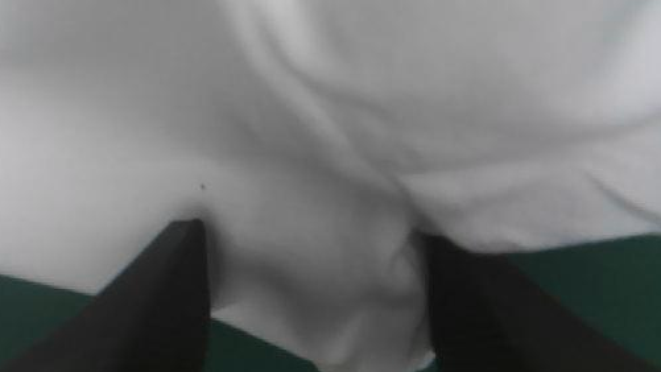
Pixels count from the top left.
Q1. In 3D, how far are the fingertips from the fabric at (317, 33)? Roughly is fine.
A1. 2 inches

